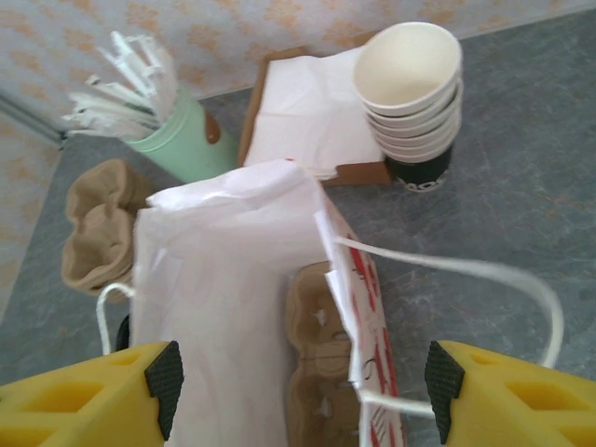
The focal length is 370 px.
1. The green cup @ (189, 146): left or right of the hand?
Left.
